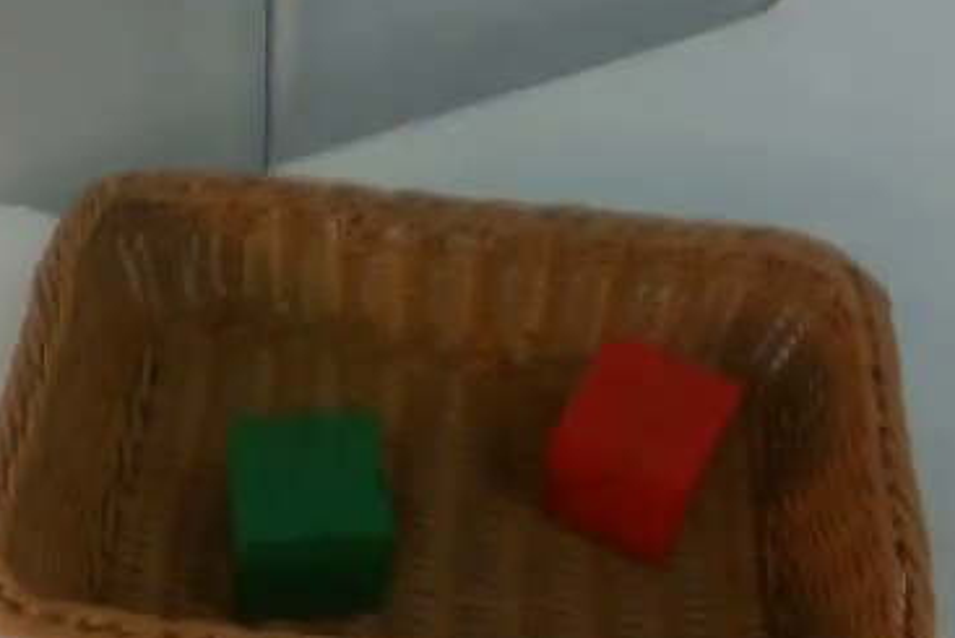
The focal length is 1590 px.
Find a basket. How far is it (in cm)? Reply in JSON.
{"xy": [199, 300], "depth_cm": 59.9}
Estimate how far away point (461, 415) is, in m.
0.59
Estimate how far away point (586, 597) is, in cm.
54.1
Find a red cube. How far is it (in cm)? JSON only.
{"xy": [631, 443], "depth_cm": 51.7}
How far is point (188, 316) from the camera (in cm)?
60.1
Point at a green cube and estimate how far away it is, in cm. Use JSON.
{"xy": [313, 529], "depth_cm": 49.0}
